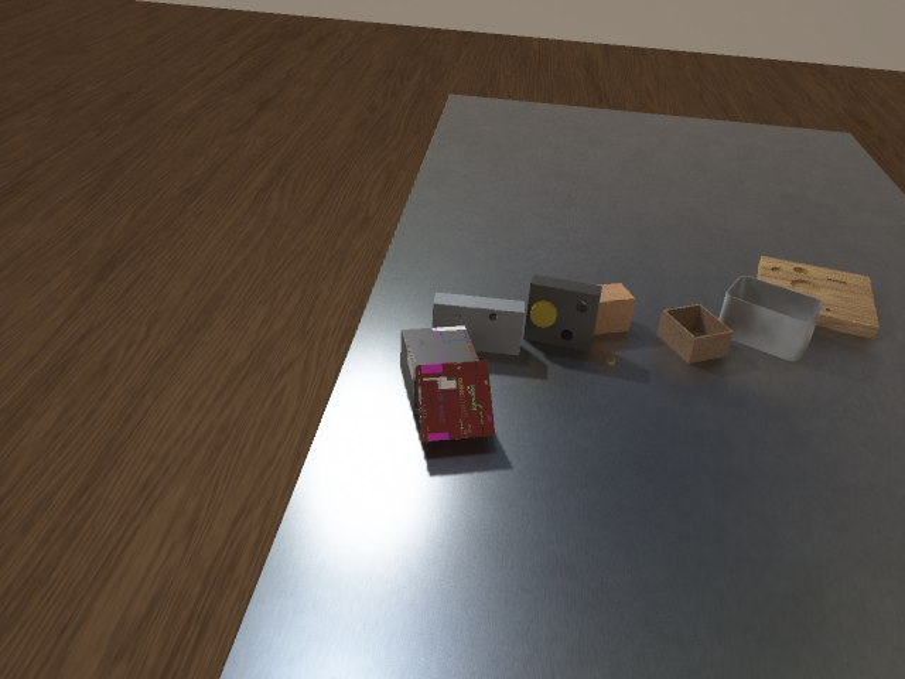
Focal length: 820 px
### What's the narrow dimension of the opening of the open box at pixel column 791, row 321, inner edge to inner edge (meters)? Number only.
0.069

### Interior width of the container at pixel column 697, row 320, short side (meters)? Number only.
0.053

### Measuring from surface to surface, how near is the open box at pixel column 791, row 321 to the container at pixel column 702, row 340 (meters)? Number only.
0.022

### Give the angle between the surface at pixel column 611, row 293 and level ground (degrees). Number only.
1

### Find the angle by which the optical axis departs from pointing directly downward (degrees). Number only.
57

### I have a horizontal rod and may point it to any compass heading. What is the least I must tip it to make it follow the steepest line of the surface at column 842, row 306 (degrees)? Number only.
0

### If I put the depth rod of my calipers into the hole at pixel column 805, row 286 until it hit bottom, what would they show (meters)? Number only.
0.005

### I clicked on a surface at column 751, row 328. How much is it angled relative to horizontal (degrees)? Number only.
90

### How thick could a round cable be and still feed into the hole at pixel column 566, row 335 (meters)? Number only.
0.016

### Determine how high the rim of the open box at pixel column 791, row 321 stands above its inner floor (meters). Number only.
0.057

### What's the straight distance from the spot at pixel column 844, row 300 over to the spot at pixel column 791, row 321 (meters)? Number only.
0.182

